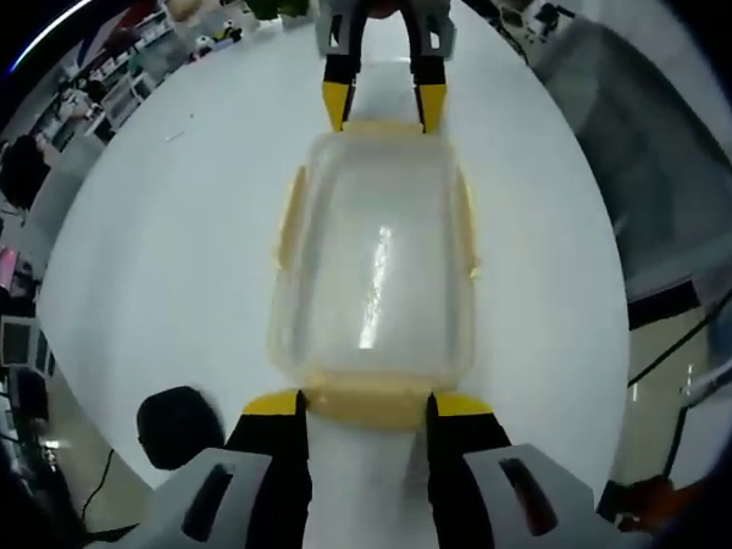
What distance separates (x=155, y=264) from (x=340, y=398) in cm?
23.8

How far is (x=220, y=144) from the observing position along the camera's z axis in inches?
10.28

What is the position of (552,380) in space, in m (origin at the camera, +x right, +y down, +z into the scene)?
(0.127, 0.072, 0.132)

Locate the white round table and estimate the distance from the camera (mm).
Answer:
(190, 233), 212 mm

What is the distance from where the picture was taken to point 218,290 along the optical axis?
18.5cm

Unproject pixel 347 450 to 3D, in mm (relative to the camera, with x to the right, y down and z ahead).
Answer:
(-12, 110, 135)

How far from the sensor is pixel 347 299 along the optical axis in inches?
6.72

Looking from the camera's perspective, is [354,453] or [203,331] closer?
[354,453]

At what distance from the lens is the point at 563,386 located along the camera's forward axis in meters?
0.129

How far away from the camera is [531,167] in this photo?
196 mm

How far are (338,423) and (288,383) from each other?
42 mm

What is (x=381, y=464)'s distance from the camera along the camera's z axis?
129 mm

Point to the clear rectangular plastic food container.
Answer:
(375, 270)

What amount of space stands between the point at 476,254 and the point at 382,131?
127mm

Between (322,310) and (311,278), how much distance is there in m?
0.025

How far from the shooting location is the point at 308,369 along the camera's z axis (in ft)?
0.514

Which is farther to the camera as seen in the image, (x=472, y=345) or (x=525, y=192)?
(x=525, y=192)

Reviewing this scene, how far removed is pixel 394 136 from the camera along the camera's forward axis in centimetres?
20.2
